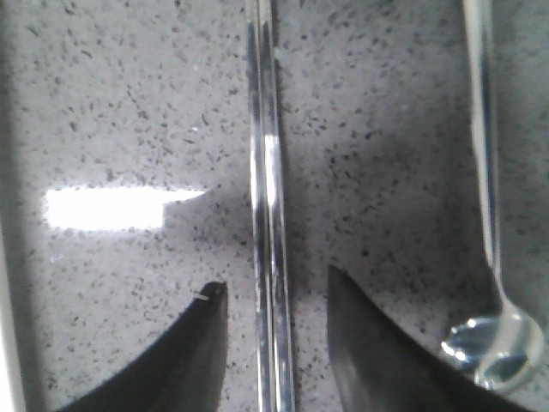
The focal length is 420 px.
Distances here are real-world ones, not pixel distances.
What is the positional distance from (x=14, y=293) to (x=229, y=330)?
8.2 centimetres

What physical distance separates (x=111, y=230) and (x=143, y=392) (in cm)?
9.6

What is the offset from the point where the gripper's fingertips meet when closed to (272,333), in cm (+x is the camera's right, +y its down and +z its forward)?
(-0.3, 1.9, 4.2)

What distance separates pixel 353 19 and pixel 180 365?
11.4cm

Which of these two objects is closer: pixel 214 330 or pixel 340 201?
pixel 214 330

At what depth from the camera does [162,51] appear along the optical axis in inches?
5.53

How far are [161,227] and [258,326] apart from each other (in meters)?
0.052

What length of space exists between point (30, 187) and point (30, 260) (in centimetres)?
2.7

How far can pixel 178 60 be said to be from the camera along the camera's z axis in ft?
0.462

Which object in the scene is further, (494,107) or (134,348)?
(134,348)

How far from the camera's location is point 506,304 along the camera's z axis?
15.2 centimetres

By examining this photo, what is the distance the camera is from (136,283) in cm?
15.7

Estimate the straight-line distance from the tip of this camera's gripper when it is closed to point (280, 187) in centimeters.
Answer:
4.6

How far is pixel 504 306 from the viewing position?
0.500 feet

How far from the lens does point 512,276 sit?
0.151 meters

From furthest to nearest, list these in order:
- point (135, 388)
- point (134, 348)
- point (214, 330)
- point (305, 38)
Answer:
point (134, 348) > point (305, 38) > point (214, 330) > point (135, 388)

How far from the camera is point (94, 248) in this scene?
0.508ft

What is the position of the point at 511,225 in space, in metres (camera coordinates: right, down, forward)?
(0.083, 0.010, 0.147)

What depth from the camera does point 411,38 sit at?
0.448 feet

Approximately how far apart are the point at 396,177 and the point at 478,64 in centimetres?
4.4

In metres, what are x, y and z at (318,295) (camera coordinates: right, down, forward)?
(0.017, 0.037, 0.155)

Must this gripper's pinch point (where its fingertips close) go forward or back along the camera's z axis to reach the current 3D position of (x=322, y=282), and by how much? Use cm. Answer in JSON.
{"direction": "forward", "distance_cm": 3.8}

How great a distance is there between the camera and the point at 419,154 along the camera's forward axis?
0.143 metres

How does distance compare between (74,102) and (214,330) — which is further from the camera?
(74,102)

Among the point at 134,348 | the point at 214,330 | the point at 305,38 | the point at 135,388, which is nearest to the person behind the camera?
the point at 135,388

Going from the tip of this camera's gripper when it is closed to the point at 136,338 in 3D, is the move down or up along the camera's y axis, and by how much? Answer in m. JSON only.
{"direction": "down", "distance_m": 0.022}

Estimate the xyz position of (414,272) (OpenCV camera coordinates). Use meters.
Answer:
(0.051, 0.027, 0.152)
